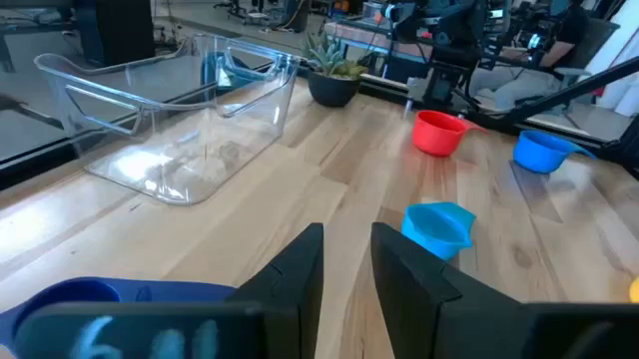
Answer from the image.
1. Lateral offset direction of the basket at 172,116 relative to the TCP: left or right?
Left
2. fingertips to the basket at 172,116, forward component along the gripper's axis only?
16.0 centimetres
3. Quick one: in the hand's frame, is the basket at 172,116 up or down from the tool line, and how far?
Up 1.8 centimetres
